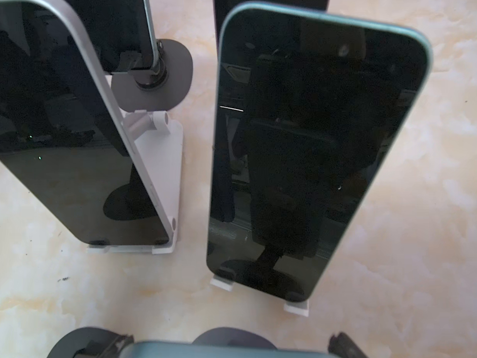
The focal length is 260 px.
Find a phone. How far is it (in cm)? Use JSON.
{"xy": [322, 78], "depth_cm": 9.1}
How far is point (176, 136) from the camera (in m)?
0.233
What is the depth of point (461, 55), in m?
0.231
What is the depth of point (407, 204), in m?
0.201
